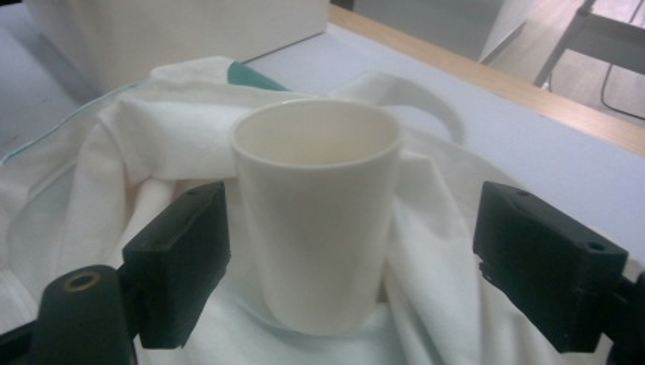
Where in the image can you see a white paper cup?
(317, 212)

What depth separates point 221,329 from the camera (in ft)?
0.546

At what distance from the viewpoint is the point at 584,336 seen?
67 millimetres

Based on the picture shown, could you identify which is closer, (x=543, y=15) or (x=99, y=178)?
(x=99, y=178)

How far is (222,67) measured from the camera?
29.3 centimetres

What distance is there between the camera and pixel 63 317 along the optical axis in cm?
5.2

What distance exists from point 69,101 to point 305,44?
0.841ft

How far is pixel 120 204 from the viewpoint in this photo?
0.620ft

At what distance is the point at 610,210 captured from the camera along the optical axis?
0.259 meters

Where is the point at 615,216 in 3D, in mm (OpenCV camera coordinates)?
(229, 27, 256)

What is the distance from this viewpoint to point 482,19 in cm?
147.0

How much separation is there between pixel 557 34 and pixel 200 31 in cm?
249.0

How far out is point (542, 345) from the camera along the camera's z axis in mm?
124

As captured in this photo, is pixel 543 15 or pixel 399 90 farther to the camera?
pixel 543 15

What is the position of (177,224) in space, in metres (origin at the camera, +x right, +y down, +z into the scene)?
(-0.032, 0.009, 0.073)

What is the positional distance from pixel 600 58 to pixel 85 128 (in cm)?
175.9

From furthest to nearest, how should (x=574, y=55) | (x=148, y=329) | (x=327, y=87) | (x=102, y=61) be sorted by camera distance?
(x=574, y=55), (x=327, y=87), (x=102, y=61), (x=148, y=329)

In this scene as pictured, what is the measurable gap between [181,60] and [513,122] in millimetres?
328
